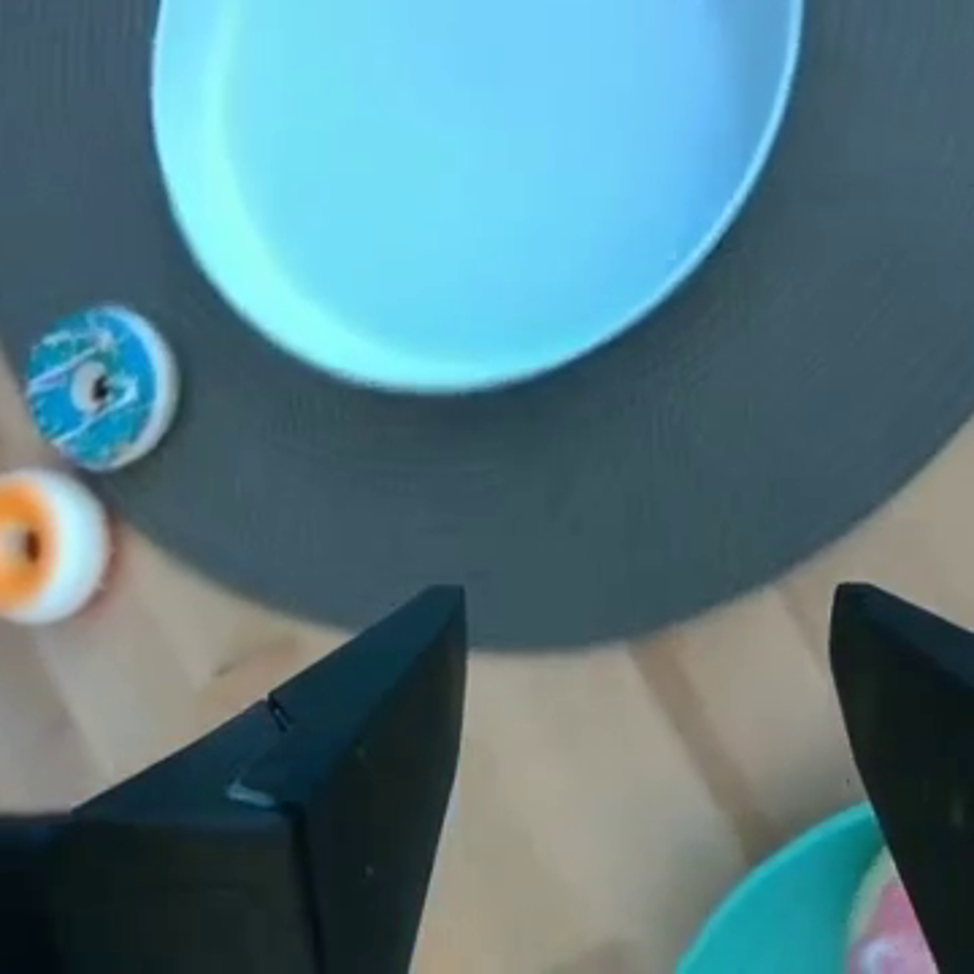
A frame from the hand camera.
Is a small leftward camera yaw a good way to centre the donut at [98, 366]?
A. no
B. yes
B
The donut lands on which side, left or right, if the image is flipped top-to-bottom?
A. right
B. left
B
